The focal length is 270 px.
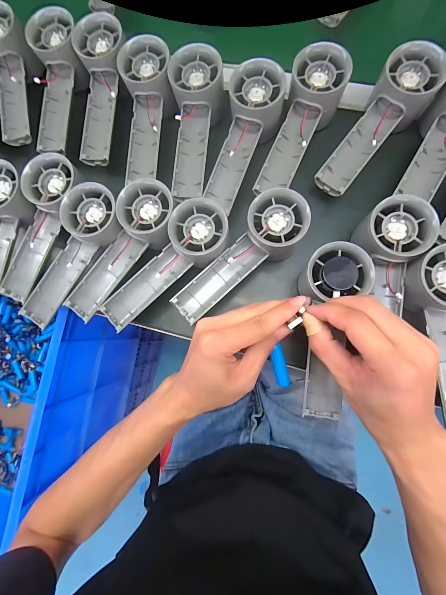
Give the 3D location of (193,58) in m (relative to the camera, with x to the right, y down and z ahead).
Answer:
(-0.031, -0.255, 0.290)

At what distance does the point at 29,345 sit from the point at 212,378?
718 mm

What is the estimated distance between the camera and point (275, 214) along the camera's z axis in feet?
0.880

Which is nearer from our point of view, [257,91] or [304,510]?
[257,91]

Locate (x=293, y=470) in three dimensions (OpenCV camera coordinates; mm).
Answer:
(94, 230, 363)

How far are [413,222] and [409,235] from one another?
0.040 ft

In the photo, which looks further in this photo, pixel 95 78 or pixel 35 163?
pixel 95 78

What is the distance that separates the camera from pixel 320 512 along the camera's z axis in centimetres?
32.4

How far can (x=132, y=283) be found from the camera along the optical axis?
11.37 inches

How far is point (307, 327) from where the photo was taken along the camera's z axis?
8.83 inches

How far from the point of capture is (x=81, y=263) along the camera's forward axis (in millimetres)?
300

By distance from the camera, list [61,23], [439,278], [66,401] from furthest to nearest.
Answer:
[66,401], [61,23], [439,278]

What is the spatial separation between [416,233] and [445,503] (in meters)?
0.221

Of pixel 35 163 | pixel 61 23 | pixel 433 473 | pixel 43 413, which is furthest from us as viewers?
pixel 43 413

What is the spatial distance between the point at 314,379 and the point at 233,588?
0.637 ft

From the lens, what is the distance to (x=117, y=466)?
0.271 m

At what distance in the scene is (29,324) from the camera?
726 millimetres

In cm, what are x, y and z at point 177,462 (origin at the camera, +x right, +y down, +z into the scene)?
(-7.1, 25.7, 42.3)

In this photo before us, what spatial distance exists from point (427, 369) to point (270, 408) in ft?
0.872

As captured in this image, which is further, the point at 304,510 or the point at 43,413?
the point at 43,413

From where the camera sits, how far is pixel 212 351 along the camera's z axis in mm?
215

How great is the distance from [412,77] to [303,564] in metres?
0.495

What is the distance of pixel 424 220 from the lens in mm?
247
